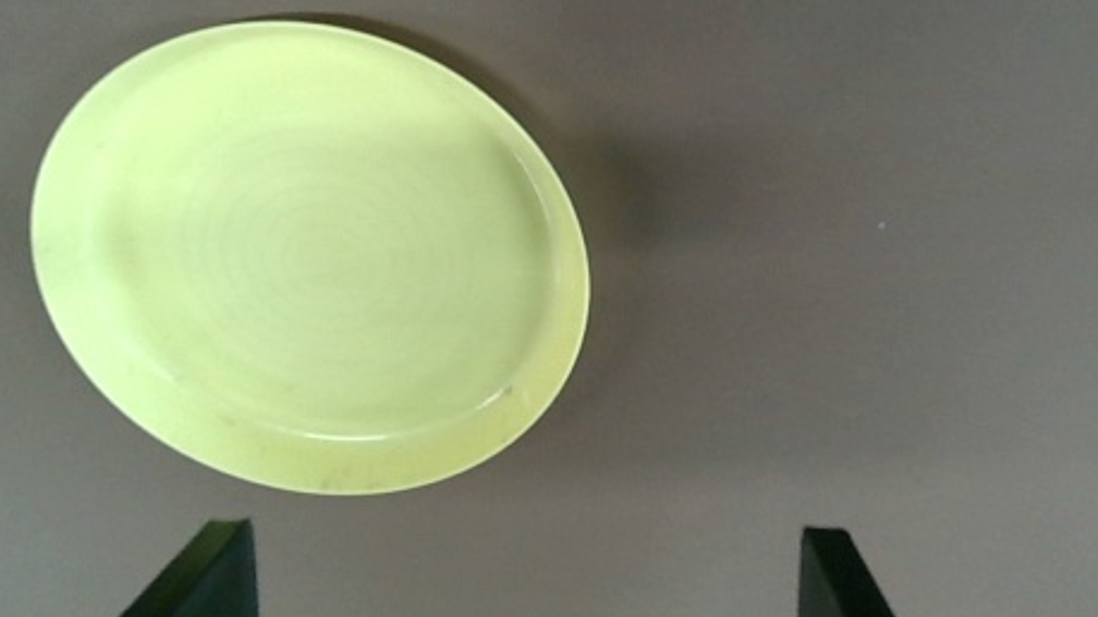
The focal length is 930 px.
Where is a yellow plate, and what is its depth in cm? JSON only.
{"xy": [312, 254], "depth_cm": 32.5}
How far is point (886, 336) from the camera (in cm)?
34.4
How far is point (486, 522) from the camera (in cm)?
38.4
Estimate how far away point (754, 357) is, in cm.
34.8
